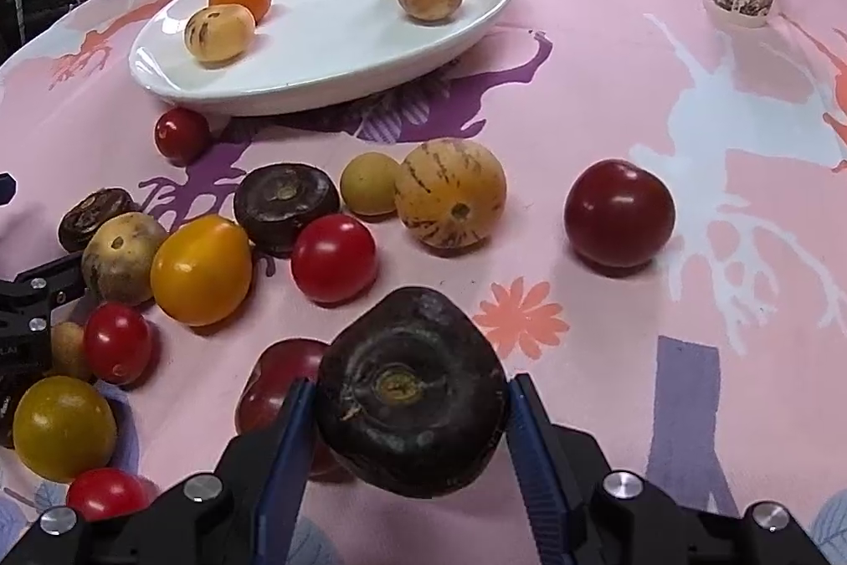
toward the dark purple-black fruit at pixel (x=410, y=390), the camera-relative depth direction for the white oval plate at pixel (x=336, y=38): closer
the on-screen vertical direction for getting the white oval plate at pixel (x=336, y=38) to the dark purple-black fruit at pixel (x=410, y=390) is down
